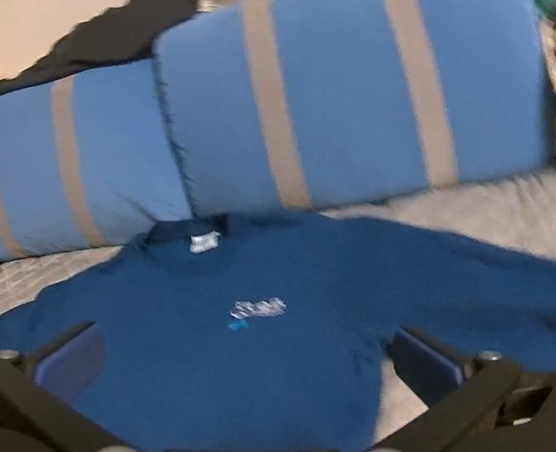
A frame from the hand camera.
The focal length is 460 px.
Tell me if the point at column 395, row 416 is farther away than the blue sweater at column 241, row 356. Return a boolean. false
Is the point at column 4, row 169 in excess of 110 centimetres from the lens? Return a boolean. false
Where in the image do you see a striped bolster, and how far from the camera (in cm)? column 346, row 98, 60.7 centimetres
